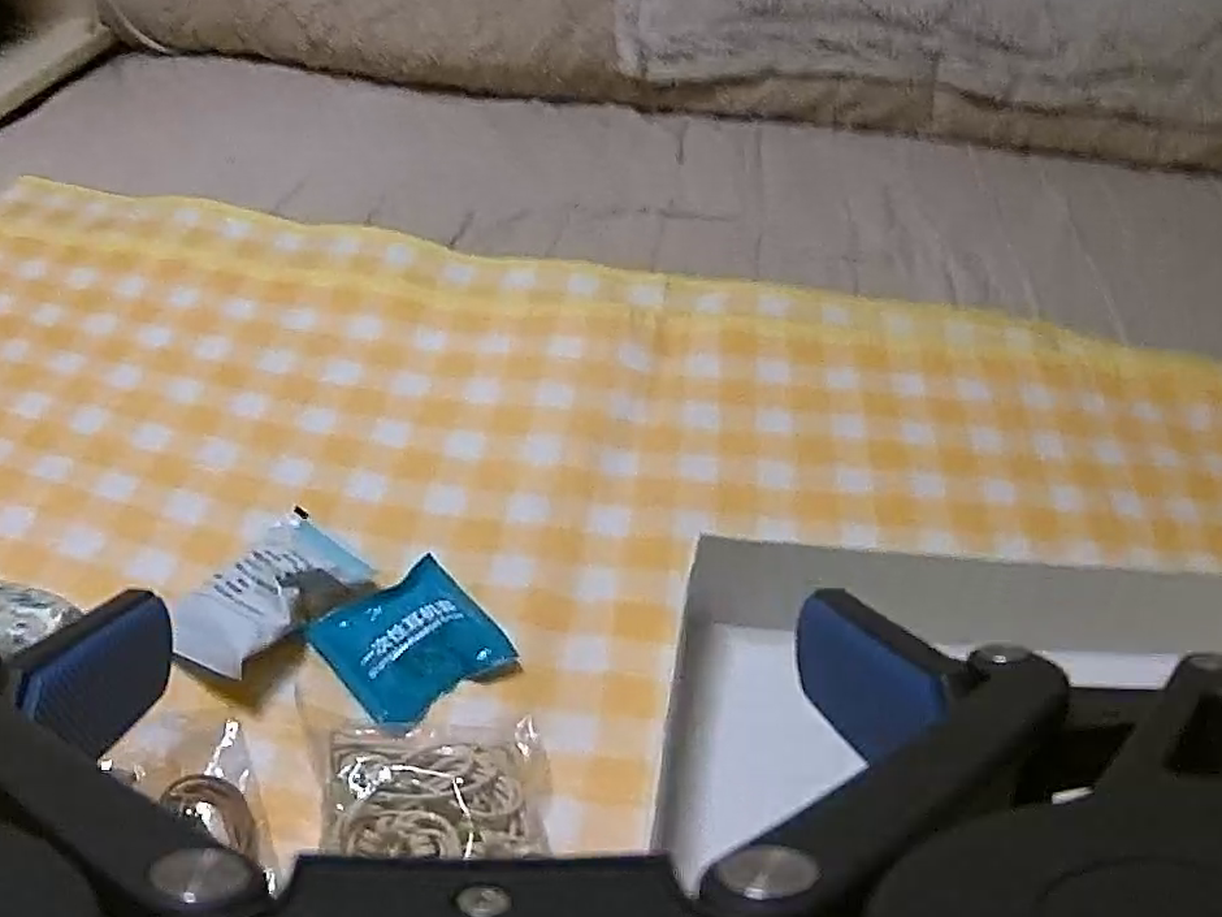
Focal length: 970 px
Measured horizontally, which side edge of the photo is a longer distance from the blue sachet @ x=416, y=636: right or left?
right
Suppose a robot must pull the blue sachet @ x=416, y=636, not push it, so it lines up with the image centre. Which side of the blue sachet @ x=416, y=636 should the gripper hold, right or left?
right
